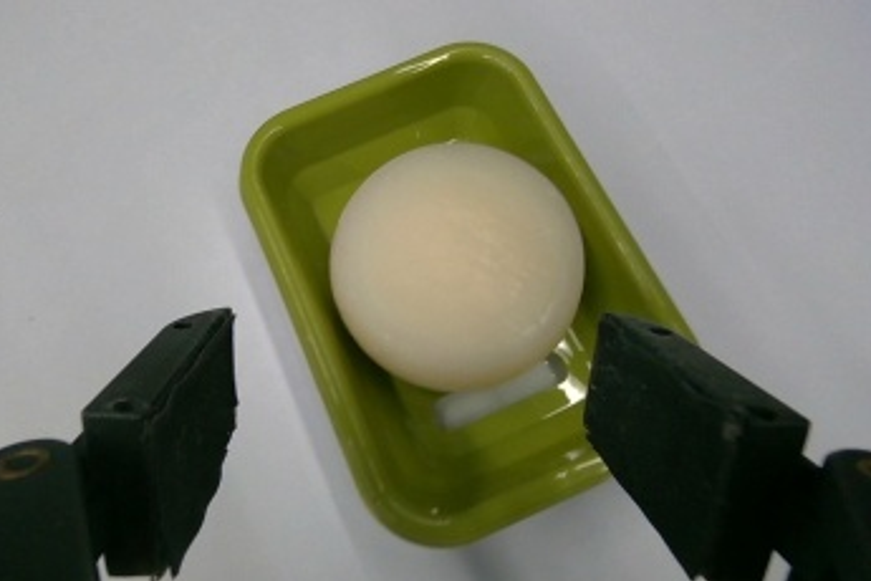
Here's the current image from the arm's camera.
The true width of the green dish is 0.095 m.
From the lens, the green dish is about 0.177 m away.
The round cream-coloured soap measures 0.064 m across.
